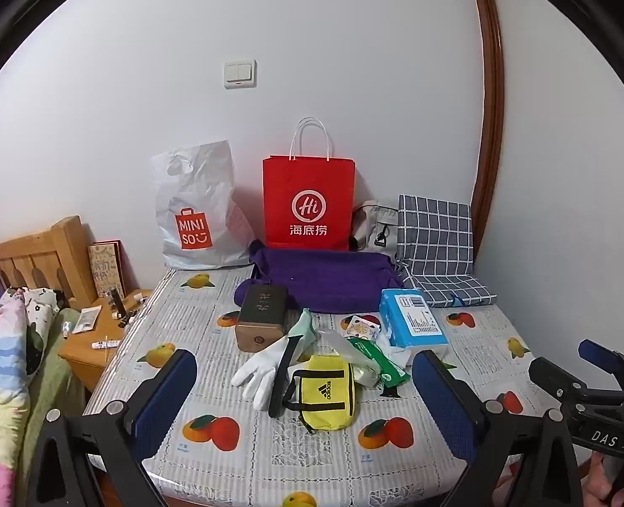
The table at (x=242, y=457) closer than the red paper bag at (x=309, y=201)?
yes
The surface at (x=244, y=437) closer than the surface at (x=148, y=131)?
yes
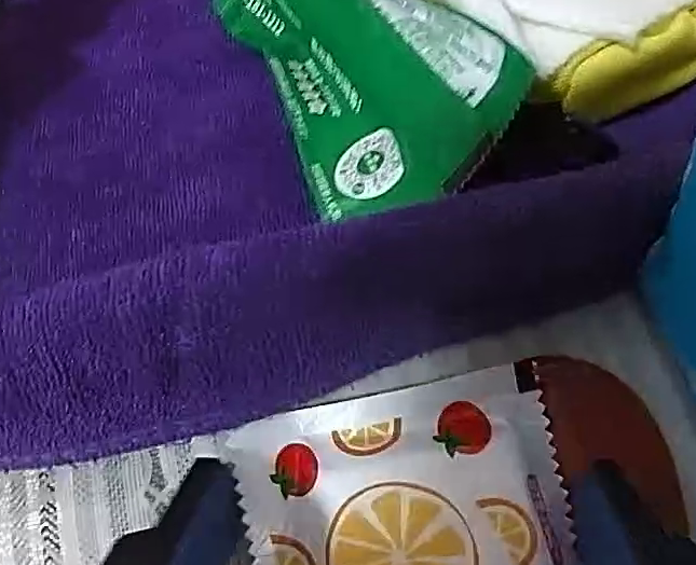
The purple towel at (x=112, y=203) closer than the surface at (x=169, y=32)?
yes
